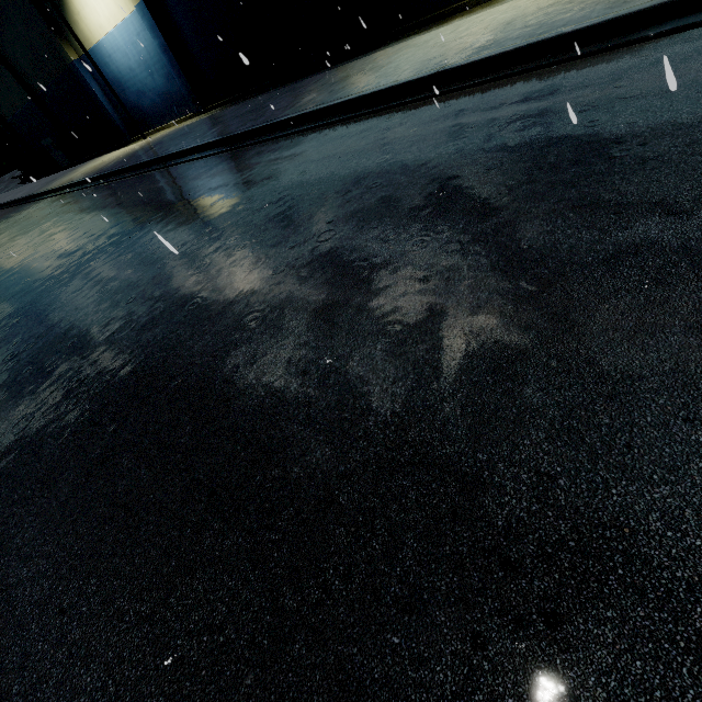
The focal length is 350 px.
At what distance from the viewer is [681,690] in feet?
3.42

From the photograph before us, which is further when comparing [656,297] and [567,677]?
[656,297]

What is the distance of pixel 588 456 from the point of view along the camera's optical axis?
155 cm

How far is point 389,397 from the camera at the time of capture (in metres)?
2.14

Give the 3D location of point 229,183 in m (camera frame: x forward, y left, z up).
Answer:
(7.30, 2.52, 3.48)

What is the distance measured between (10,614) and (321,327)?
8.46 feet

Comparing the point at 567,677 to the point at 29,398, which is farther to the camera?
the point at 29,398

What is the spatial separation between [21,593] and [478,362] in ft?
10.1

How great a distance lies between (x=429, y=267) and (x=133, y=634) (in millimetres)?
2948

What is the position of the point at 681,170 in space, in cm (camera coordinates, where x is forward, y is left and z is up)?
(264, -248, 136)

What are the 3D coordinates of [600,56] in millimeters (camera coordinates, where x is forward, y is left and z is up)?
(4859, -3455, 4077)

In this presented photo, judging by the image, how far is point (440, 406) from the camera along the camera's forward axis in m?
1.98

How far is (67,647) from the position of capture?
1780 mm

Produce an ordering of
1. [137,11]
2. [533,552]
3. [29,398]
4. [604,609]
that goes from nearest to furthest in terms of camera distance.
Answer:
[604,609], [533,552], [29,398], [137,11]

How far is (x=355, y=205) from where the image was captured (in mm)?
4289

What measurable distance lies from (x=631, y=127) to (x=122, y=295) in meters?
6.26

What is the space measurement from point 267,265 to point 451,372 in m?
2.69

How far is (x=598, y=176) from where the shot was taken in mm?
2959

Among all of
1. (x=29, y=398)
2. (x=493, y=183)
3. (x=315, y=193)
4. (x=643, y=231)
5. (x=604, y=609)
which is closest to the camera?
(x=604, y=609)

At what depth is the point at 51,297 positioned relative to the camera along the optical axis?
6156mm

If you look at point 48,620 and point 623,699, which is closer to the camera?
point 623,699

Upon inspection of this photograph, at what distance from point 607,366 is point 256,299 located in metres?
2.93

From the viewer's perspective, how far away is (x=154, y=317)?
411cm
